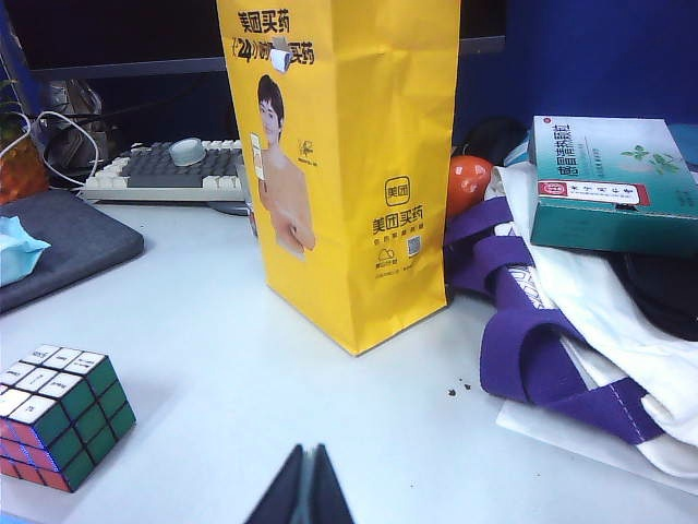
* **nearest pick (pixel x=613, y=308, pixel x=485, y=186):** Pixel x=613, y=308
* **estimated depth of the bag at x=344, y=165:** 31 cm
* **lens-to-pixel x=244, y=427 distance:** 33 cm
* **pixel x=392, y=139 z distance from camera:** 32 cm
